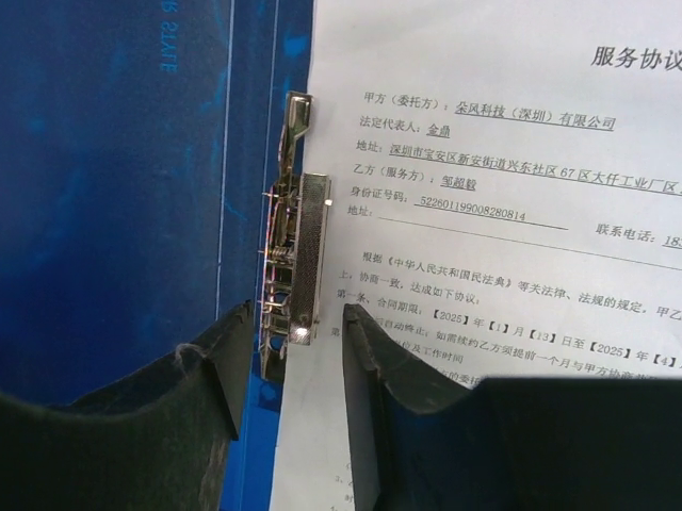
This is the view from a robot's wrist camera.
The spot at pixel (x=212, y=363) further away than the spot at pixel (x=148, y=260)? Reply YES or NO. NO
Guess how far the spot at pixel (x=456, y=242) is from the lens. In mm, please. 188 mm
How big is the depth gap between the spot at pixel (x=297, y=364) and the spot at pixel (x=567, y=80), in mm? 54 mm
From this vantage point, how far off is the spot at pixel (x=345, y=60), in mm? 180 mm
